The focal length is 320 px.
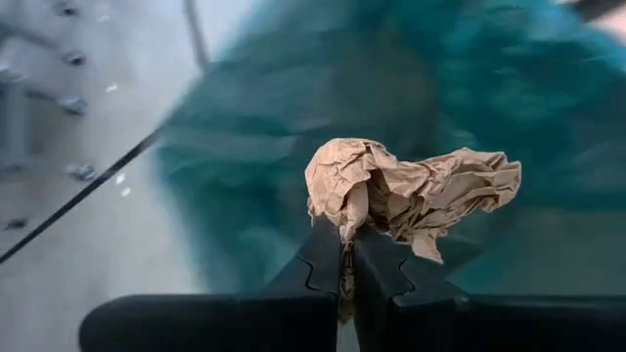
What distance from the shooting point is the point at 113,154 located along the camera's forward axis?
215.8 centimetres

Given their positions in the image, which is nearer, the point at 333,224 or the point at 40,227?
the point at 333,224

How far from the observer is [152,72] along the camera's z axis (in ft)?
6.622

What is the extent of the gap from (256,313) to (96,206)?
2.682m

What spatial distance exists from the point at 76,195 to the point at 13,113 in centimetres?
68.4

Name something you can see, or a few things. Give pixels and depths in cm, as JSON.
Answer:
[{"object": "crumpled brown paper wad", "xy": [406, 191], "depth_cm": 10.6}]

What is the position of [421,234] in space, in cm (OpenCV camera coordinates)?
(4.0, 2.1, 12.0)

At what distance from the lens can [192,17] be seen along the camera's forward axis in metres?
1.861

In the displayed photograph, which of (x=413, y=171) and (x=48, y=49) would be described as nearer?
(x=413, y=171)

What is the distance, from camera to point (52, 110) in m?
2.589

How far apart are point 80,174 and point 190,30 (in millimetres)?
1397

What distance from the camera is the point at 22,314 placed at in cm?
261.8

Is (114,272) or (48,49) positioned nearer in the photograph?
(114,272)

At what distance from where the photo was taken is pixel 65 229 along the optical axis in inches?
95.58

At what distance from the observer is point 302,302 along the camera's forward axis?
1.42 inches

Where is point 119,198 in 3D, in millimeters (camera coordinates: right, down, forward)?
(-1293, 129, 2076)

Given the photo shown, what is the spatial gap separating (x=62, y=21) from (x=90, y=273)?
2.290m

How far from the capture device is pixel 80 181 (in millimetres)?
2335
